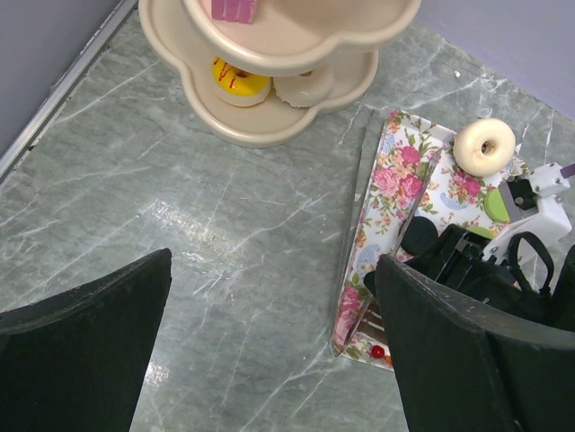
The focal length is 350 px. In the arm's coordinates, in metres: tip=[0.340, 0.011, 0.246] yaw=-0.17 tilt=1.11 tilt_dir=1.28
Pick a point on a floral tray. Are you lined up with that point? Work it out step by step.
Floral tray: pixel (454, 195)
Going straight down, the gripper lands at: (229, 281)
Gap right in the image ≈ 0.274 m
Gap up in the image ≈ 0.109 m
Image right, in the arm's axes = (cos(yaw), sin(yaw)) = (cos(-0.17), sin(-0.17)) = (0.986, -0.169)
Image up, in the arm's axes = (-sin(yaw), cos(yaw)) = (0.169, 0.986)
Move = gap right · image right + gap up · image up = 0.274 · (0.986, -0.169) + 0.109 · (0.169, 0.986) = (0.289, 0.061) m
Goal = tip + move = (0.340, 0.011) + (0.289, 0.061) = (0.629, 0.072) m
Length of the move = √(0.289² + 0.061²) = 0.295 m
Lined up (within 0.02 m)? 0.295 ≥ 0.02, so no
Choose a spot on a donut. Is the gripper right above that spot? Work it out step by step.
Donut: pixel (240, 87)
Going straight down, the gripper lands at: (229, 281)
Gap right in the image ≈ -0.001 m
Gap up in the image ≈ 0.201 m
Image right, in the arm's axes = (cos(yaw), sin(yaw)) = (cos(-0.17), sin(-0.17)) = (0.986, -0.169)
Image up, in the arm's axes = (-sin(yaw), cos(yaw)) = (0.169, 0.986)
Move = gap right · image right + gap up · image up = -0.001 · (0.986, -0.169) + 0.201 · (0.169, 0.986) = (0.033, 0.198) m
Goal = tip + move = (0.340, 0.011) + (0.033, 0.198) = (0.373, 0.209) m
Length of the move = √(0.033² + 0.198²) = 0.201 m
Lined up (within 0.02 m)? 0.201 ≥ 0.02, so no
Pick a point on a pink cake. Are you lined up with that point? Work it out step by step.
Pink cake: pixel (230, 13)
Going straight down, the gripper lands at: (229, 281)
Gap right in the image ≈ -0.019 m
Gap up in the image ≈ 0.196 m
Image right, in the arm's axes = (cos(yaw), sin(yaw)) = (cos(-0.17), sin(-0.17)) = (0.986, -0.169)
Image up, in the arm's axes = (-sin(yaw), cos(yaw)) = (0.169, 0.986)
Move = gap right · image right + gap up · image up = -0.019 · (0.986, -0.169) + 0.196 · (0.169, 0.986) = (0.014, 0.196) m
Goal = tip + move = (0.340, 0.011) + (0.014, 0.196) = (0.354, 0.207) m
Length of the move = √(0.014² + 0.196²) = 0.196 m
Lined up (within 0.02 m)? 0.196 ≥ 0.02, so no
